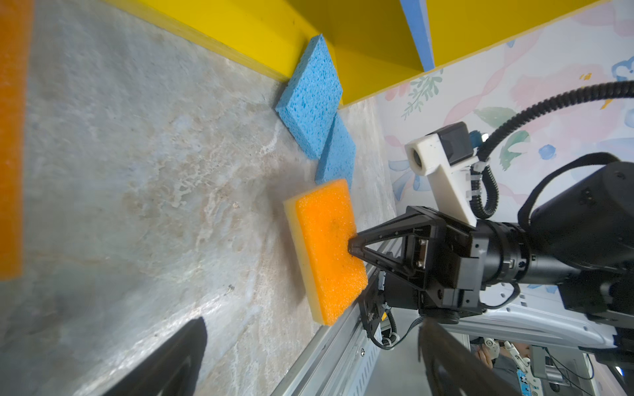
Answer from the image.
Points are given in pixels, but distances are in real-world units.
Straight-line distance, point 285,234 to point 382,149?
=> 17.7in
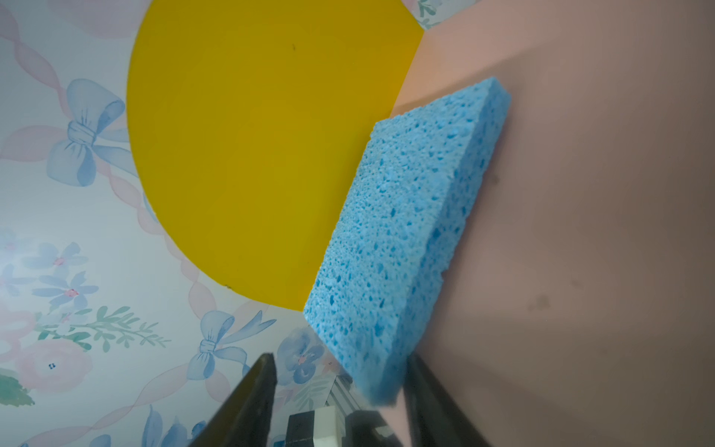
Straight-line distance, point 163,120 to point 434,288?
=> 5.4in
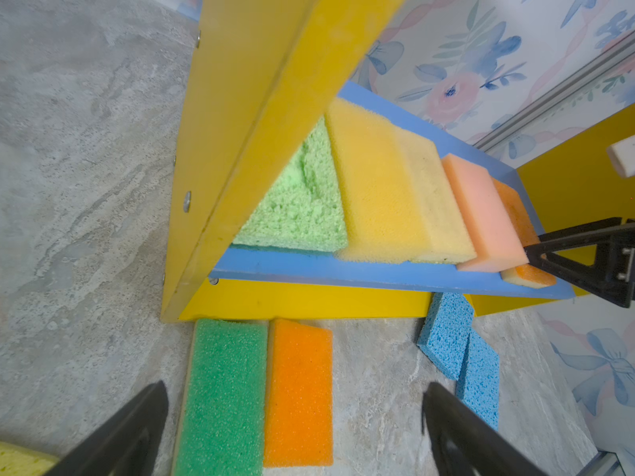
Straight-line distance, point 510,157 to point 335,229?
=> 34.4in
